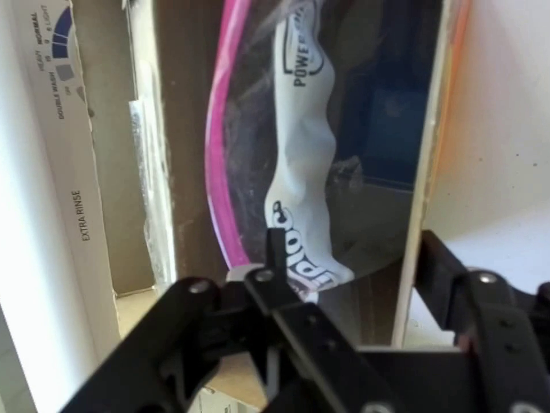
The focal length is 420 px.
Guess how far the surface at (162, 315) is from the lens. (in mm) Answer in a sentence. From the lens, the surface at (162, 315) is about 104 millimeters away.
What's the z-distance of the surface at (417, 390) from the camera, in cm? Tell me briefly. The surface at (417, 390) sits 8.4 centimeters from the camera.
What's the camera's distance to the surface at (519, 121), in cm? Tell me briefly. The depth of the surface at (519, 121) is 31.0 centimeters.
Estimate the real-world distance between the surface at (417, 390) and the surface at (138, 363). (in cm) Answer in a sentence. The actual distance between the surface at (417, 390) and the surface at (138, 363) is close to 5.7 centimeters.
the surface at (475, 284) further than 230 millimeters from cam no
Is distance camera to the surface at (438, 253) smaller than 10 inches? yes
